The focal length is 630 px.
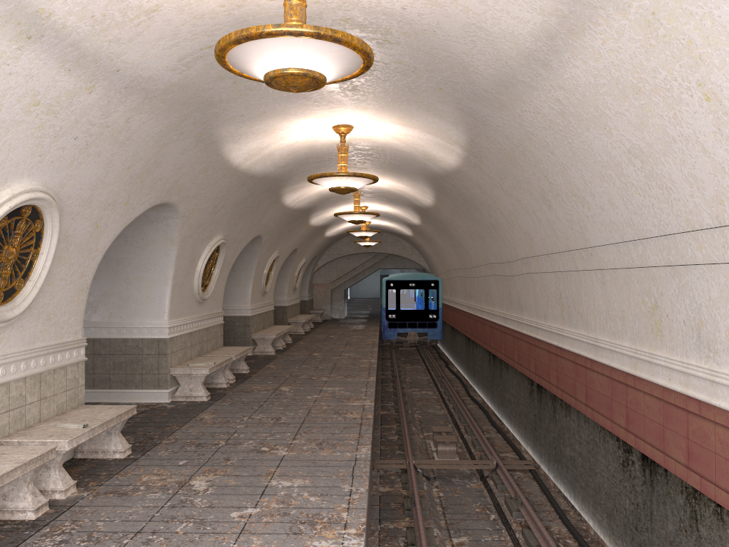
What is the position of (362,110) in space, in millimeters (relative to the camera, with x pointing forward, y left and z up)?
(7995, 32, 2069)

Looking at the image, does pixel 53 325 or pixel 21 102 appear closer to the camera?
pixel 21 102

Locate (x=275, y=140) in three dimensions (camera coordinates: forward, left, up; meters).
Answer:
(8.91, 1.25, 1.87)

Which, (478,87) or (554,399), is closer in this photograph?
(478,87)

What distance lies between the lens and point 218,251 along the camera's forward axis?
37.8 feet

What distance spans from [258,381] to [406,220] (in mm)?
9704

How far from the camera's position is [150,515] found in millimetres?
4974

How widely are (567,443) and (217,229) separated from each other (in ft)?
21.3

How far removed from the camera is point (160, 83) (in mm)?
5585

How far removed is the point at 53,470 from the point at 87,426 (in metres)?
0.50

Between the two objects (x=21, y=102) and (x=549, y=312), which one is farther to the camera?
(x=549, y=312)

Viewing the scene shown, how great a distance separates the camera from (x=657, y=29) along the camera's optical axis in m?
3.41

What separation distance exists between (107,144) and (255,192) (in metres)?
5.30

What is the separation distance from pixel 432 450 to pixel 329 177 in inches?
210

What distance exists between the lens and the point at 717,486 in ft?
14.4

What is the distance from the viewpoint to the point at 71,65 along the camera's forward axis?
454 centimetres

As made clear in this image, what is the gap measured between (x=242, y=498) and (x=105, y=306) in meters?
5.38

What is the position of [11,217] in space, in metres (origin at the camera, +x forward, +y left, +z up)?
(5.61, 3.14, 0.50)

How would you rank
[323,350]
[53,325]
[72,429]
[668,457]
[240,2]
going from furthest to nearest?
[323,350] > [53,325] > [72,429] > [668,457] > [240,2]

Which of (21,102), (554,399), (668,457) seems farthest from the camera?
(554,399)

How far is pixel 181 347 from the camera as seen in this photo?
1026cm

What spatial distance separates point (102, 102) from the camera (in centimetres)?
522

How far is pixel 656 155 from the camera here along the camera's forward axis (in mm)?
4343
